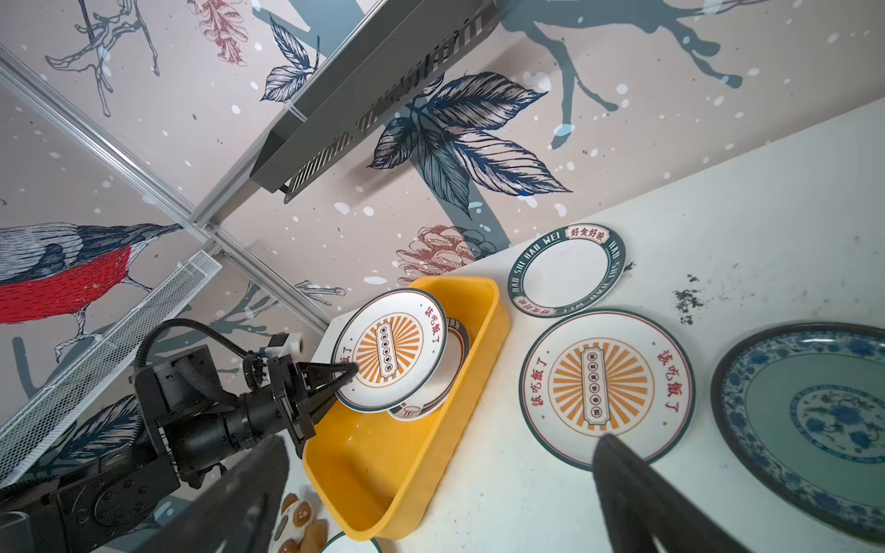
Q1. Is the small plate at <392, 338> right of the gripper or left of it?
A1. left

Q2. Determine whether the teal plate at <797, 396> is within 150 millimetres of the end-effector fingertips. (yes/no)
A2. no

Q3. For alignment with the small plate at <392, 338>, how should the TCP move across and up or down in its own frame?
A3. 7.4 centimetres left and 22.6 centimetres down

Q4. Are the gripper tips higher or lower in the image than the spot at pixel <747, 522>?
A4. higher

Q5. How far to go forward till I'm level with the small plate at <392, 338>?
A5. 33.8 centimetres

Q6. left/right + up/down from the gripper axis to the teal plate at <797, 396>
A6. 29.6 centimetres right and 11.3 centimetres down

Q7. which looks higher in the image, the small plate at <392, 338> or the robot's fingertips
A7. the small plate at <392, 338>

